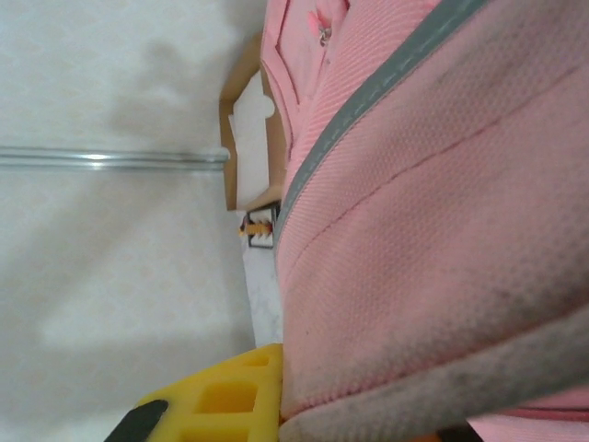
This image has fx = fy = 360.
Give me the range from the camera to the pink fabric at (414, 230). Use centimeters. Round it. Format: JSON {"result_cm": 7}
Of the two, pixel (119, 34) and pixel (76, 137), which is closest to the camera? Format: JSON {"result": "pixel (119, 34)"}
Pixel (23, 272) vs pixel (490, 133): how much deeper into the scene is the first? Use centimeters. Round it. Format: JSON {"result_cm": 60}
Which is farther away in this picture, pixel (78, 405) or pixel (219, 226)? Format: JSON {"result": "pixel (219, 226)"}
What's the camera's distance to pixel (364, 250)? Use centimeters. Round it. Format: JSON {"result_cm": 7}
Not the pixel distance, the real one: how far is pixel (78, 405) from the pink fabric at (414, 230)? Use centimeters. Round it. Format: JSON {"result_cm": 76}
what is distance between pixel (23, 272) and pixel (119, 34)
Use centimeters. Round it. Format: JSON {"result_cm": 47}
